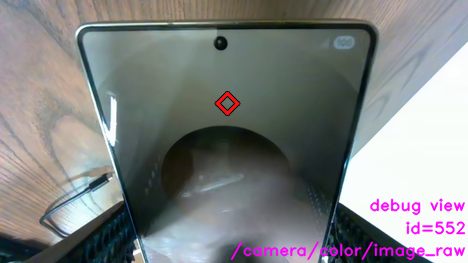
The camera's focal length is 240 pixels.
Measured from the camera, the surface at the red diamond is 3.0 inches away.
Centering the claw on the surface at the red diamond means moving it 0.1 inches left and 1.8 inches up.
